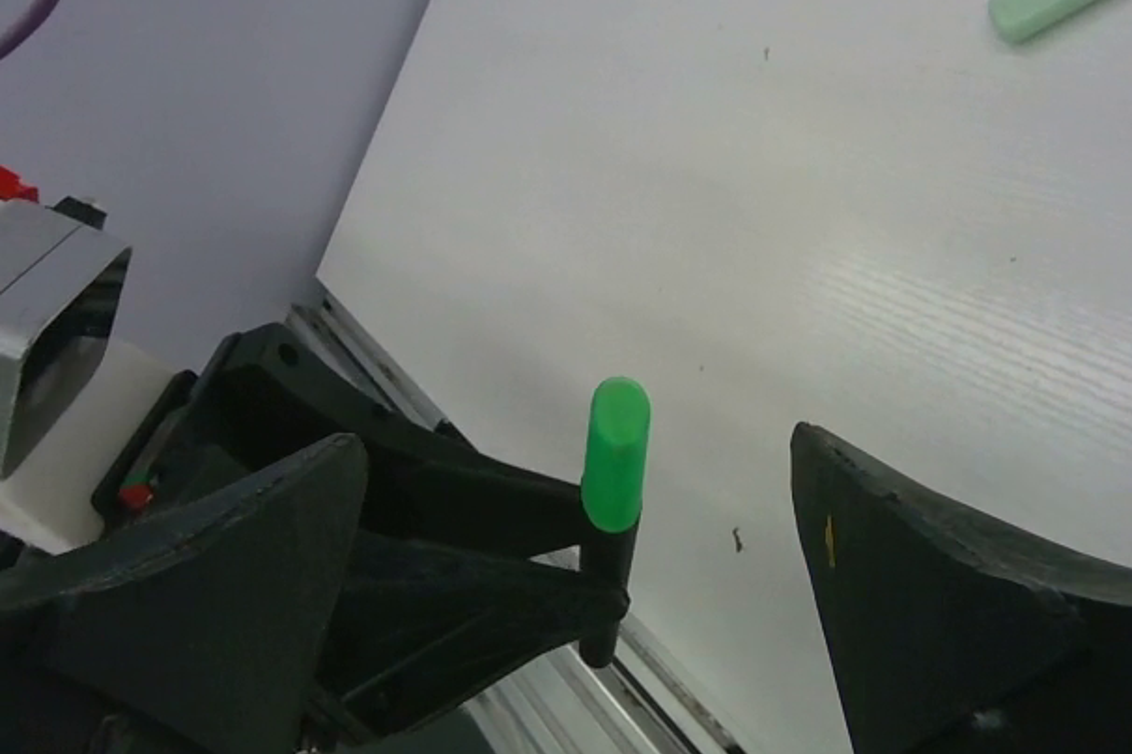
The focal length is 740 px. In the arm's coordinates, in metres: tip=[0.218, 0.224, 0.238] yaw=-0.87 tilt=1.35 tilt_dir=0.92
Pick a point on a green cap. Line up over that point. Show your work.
Green cap: pixel (621, 413)
Spot straight below the gripper: (958, 539)
Offset right in the image ~ -0.015 m
Offset up in the image ~ 0.016 m
Image right, in the arm's axes = (cos(yaw), sin(yaw)) = (cos(-0.87), sin(-0.87)) = (0.645, -0.764)
Image up, in the arm's axes = (-sin(yaw), cos(yaw)) = (0.764, 0.645)
Move = offset right * image right + offset up * image up = -0.015 * (0.645, -0.764) + 0.016 * (0.764, 0.645) = (0.003, 0.022) m
Target = tip + move = (0.218, 0.224) + (0.003, 0.022) = (0.221, 0.246) m
Distance to move = sqrt(0.003**2 + 0.022**2) = 0.022 m
Lined up already (within 0.02 m)? 0.022 >= 0.02, so no
